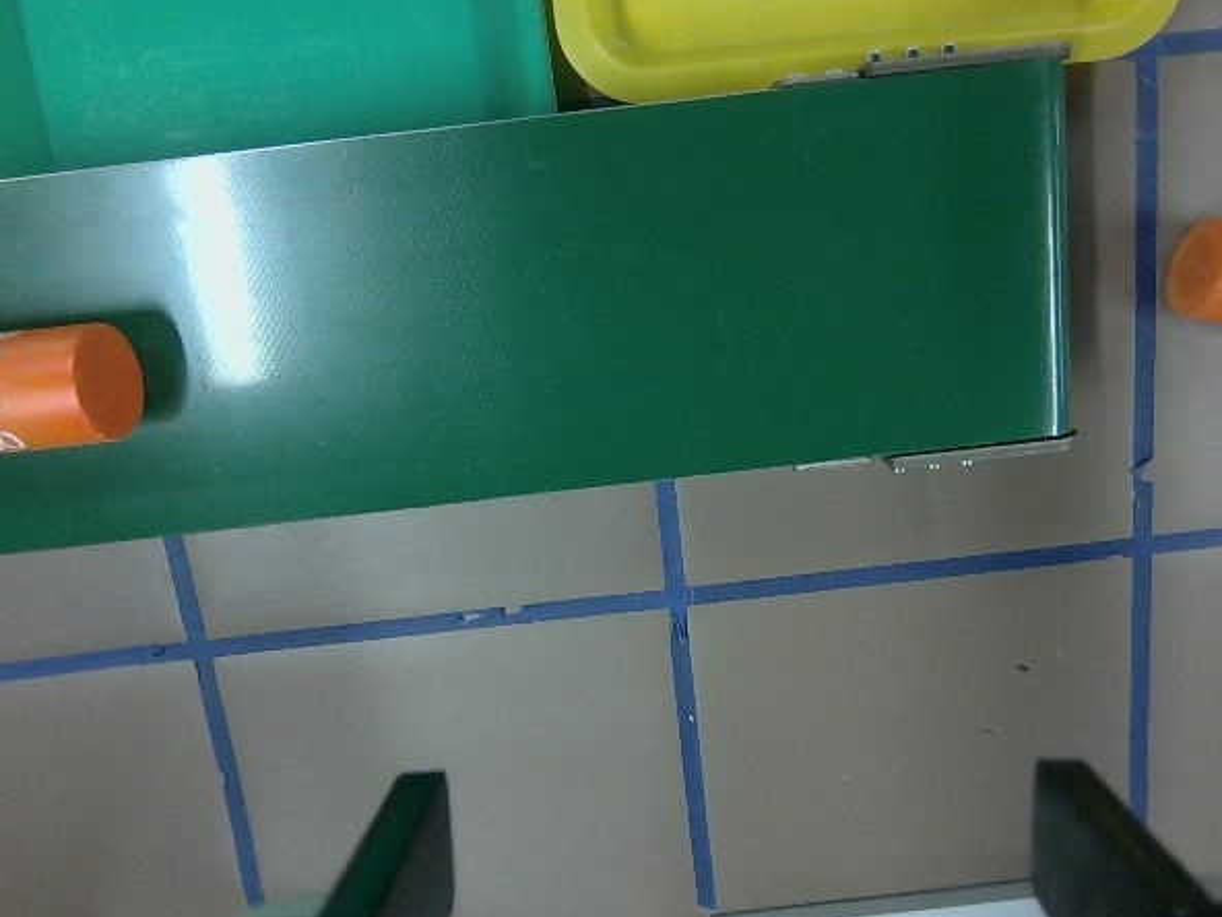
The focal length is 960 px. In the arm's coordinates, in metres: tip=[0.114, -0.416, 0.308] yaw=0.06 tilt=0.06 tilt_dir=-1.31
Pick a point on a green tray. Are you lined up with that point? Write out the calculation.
Green tray: pixel (139, 50)
Where the gripper would land: (687, 482)
Gap right in the image ≈ -0.237 m
Gap up in the image ≈ 0.189 m
Image right, in the arm's axes = (cos(yaw), sin(yaw)) = (cos(0.06), sin(0.06)) = (0.998, 0.060)
Image up, in the arm's axes = (-sin(yaw), cos(yaw)) = (-0.060, 0.998)
Move = gap right × image right + gap up × image up = -0.237 × (0.998, 0.060) + 0.189 × (-0.060, 0.998) = (-0.248, 0.174) m
Goal = tip + move = (0.114, -0.416) + (-0.248, 0.174) = (-0.134, -0.242) m
Length of the move = √((-0.248)² + 0.174²) = 0.303 m
Lined up (within 0.02 m)? 0.303 ≥ 0.02, so no
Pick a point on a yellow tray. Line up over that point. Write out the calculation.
Yellow tray: pixel (657, 23)
Where the gripper would land: (687, 482)
Gap right in the image ≈ -0.007 m
Gap up in the image ≈ 0.195 m
Image right, in the arm's axes = (cos(yaw), sin(yaw)) = (cos(0.06), sin(0.06)) = (0.998, 0.060)
Image up, in the arm's axes = (-sin(yaw), cos(yaw)) = (-0.060, 0.998)
Move = gap right × image right + gap up × image up = -0.007 × (0.998, 0.060) + 0.195 × (-0.060, 0.998) = (-0.019, 0.194) m
Goal = tip + move = (0.114, -0.416) + (-0.019, 0.194) = (0.095, -0.222) m
Length of the move = √((-0.019)² + 0.194²) = 0.195 m
Lined up already (within 0.02 m)? 0.195 ≥ 0.02, so no
